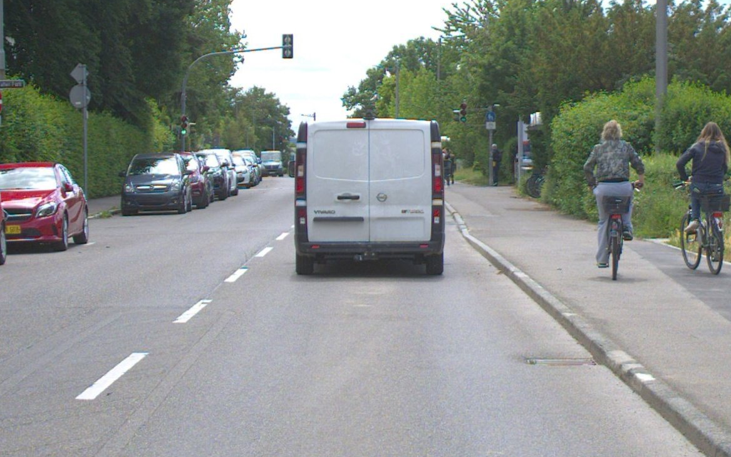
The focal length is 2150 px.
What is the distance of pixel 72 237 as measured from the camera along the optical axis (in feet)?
112

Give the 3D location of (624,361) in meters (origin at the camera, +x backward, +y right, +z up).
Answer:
(-15.59, 1.88, -0.96)

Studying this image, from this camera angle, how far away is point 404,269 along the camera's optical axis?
93.9 feet

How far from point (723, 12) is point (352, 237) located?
1355 inches

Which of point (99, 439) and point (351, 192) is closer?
point (99, 439)

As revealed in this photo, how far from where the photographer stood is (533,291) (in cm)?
2445

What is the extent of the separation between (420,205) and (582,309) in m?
5.51

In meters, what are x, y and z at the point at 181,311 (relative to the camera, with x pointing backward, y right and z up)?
(-21.12, -1.80, -0.81)

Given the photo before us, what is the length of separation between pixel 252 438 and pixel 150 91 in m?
67.9

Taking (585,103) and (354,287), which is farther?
(585,103)

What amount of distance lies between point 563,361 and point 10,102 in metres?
36.1

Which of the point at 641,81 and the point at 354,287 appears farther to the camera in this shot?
the point at 641,81

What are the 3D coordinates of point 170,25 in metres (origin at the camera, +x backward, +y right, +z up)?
(-79.56, -7.22, 7.47)

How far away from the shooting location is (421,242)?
83.4 feet

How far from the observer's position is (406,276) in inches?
1066

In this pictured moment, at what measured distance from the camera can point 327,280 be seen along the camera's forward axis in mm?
25999

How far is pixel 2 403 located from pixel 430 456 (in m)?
3.37

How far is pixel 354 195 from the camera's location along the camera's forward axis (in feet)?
83.4

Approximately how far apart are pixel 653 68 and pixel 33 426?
45.4m

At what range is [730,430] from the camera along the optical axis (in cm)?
1160

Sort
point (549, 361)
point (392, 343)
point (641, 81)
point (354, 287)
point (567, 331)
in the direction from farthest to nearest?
point (641, 81) → point (354, 287) → point (567, 331) → point (392, 343) → point (549, 361)

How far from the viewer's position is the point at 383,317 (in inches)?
806

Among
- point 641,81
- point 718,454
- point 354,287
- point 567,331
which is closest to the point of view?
point 718,454
